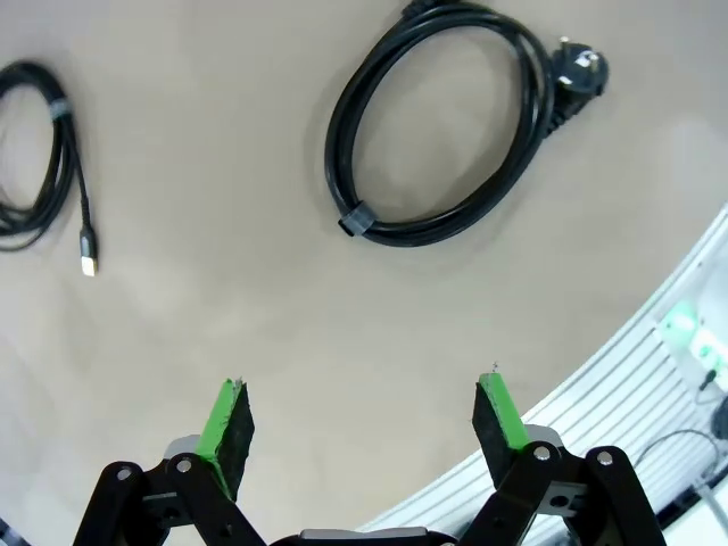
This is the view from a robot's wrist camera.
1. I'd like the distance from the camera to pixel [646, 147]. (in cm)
22.3 cm
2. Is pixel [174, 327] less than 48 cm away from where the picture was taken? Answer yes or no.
Yes
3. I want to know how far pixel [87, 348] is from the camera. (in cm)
28.1 cm
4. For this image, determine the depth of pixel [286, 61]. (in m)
0.217 m
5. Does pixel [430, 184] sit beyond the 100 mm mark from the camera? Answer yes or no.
Yes
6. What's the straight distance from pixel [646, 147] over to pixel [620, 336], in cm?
28.1 cm
